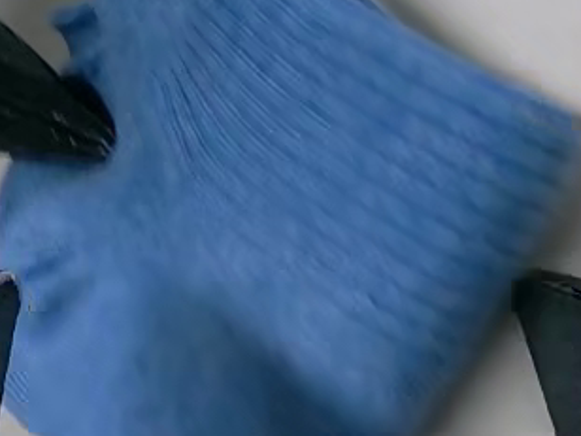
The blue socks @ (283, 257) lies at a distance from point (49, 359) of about 65 millimeters.
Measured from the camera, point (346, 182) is 104 millimeters away.
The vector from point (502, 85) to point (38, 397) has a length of 108 millimeters.
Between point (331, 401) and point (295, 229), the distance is 25 millimeters.
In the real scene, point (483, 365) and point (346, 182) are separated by 32 millimeters, point to point.
